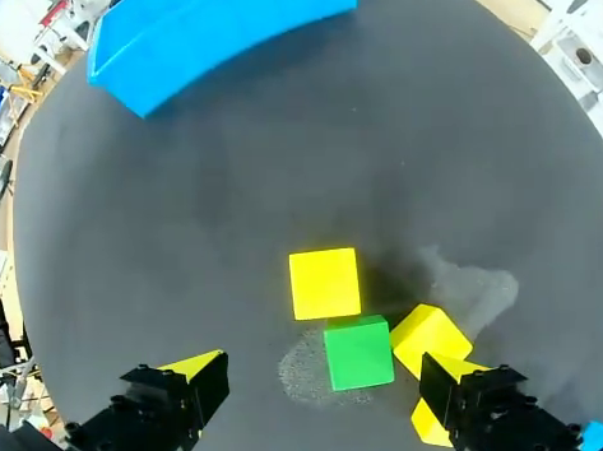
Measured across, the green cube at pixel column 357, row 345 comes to 28 mm.
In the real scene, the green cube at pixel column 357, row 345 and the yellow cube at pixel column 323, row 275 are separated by 34 mm, point to point.
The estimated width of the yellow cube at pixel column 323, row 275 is 28 mm.
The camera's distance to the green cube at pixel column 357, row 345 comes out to 113 mm.
